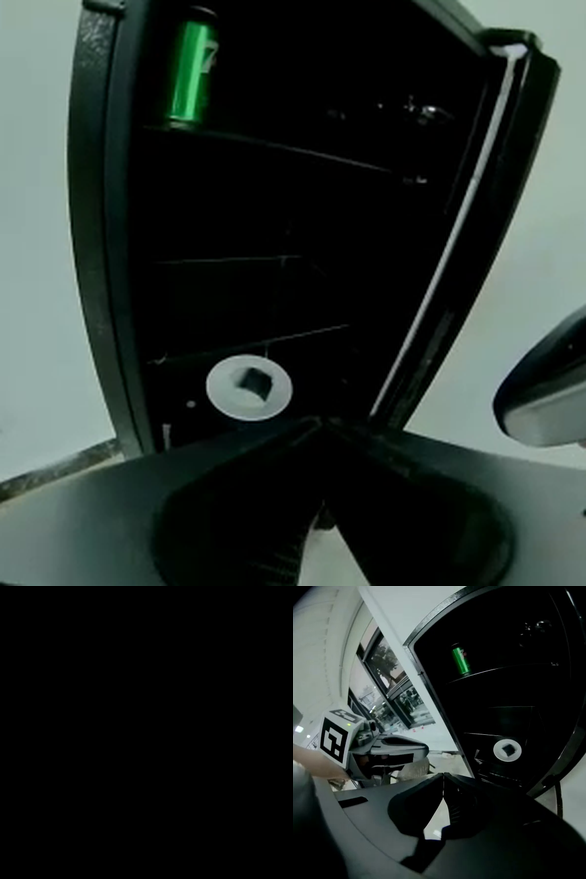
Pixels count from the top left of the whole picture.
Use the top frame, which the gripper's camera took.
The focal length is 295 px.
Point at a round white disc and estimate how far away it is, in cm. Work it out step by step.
Position in the image: (250, 386)
Endpoints: (207, 388), (291, 388)
Size in pixels = 291 - 207 = 84 px
True size ~ 14.6 cm
Distance from the camera = focal length * true size / size in pixels = 295 * 14.6 / 84 = 51.3 cm
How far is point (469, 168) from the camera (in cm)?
29.6
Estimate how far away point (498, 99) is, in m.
0.257
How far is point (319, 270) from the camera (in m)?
0.523
